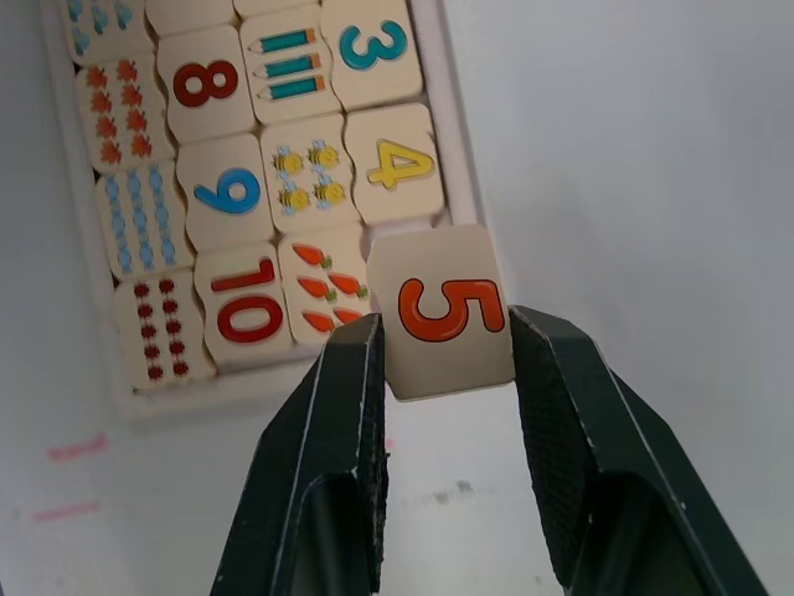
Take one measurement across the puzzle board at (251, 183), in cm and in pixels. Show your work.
Physical span ≈ 12.9 cm
Endpoints: (78, 212), (467, 147)
Apparent span = √((467 − 78)² + (212 − 147)²) = 394 px
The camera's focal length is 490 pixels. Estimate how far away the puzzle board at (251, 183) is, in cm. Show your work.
Distance = focal length × physical span / apparent span = 490 × 12.9 / 394 = 16.0 cm
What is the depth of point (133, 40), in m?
0.156
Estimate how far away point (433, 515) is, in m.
0.159
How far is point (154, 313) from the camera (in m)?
0.156
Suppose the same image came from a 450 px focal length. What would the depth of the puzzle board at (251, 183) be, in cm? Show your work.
Distance = focal length × physical span / apparent span = 450 × 12.9 / 394 = 14.7 cm
